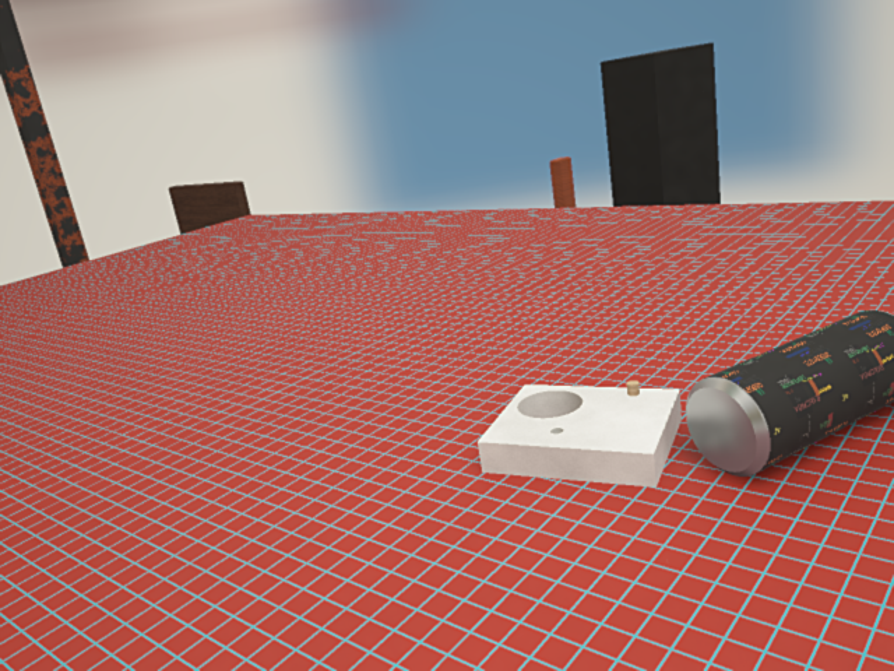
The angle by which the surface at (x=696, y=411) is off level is 90°.
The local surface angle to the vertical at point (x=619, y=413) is 90°.
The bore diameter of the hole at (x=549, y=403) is 0.040 m.
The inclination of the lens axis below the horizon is 18°.
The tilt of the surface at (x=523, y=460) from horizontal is 90°.
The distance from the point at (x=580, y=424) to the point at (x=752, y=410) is 0.098 m.
